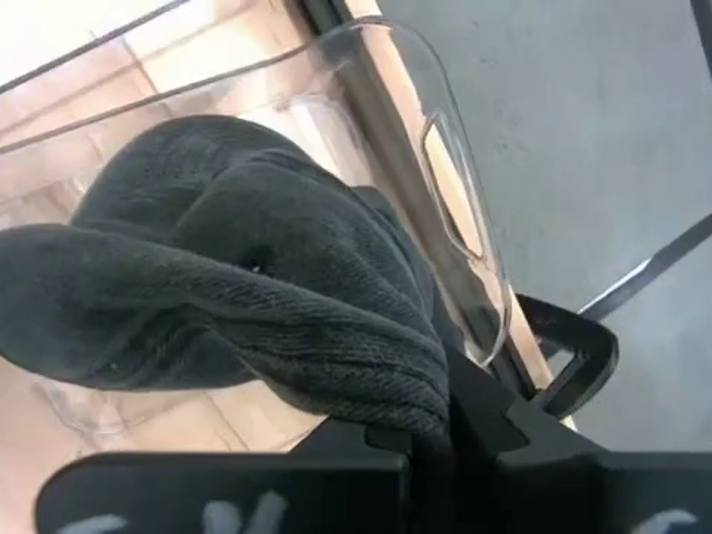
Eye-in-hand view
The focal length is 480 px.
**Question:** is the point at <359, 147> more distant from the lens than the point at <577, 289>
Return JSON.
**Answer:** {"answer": false}

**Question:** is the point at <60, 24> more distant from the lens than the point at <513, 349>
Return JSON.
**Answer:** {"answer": false}

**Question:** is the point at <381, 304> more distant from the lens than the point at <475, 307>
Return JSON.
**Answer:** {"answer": false}

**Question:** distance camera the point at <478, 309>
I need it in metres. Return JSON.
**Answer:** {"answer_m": 0.32}

